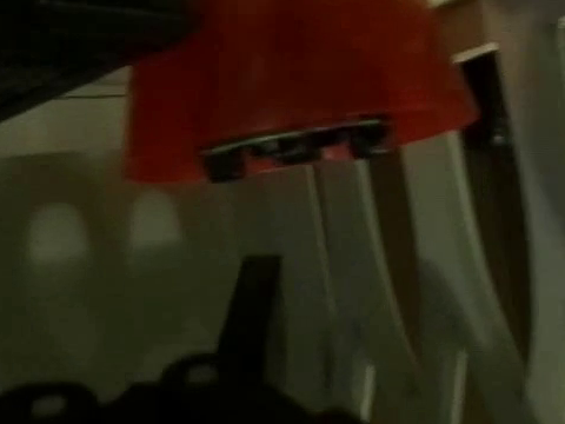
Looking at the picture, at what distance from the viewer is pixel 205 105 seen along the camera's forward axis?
0.24 m

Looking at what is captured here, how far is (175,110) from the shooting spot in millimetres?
249

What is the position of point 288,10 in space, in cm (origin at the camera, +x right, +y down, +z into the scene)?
(0.2, -5.6, 23.7)

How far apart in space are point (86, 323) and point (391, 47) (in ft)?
0.65

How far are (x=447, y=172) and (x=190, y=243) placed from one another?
0.13 m

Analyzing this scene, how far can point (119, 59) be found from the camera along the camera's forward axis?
24.5cm

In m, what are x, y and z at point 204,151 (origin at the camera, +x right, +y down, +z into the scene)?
(-0.022, -0.017, 0.248)

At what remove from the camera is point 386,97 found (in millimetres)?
232

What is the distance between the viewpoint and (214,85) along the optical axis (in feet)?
0.78

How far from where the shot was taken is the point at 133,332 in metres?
0.38

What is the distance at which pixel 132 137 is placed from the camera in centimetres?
27.1

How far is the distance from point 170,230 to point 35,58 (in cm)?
17.9

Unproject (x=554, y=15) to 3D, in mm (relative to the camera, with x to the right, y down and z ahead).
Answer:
(92, -66, 283)

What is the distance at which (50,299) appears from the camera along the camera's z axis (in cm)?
36.6

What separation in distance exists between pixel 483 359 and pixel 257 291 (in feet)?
0.67

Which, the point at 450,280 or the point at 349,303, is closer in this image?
the point at 450,280

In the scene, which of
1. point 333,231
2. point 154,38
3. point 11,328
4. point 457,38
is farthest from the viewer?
point 333,231

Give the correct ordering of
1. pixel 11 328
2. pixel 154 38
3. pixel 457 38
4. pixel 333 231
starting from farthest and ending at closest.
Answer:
pixel 333 231
pixel 11 328
pixel 457 38
pixel 154 38

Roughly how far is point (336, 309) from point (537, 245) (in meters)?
0.12

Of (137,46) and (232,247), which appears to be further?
(232,247)

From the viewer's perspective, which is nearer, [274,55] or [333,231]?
[274,55]

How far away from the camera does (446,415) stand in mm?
346

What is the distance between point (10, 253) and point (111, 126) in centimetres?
7.0
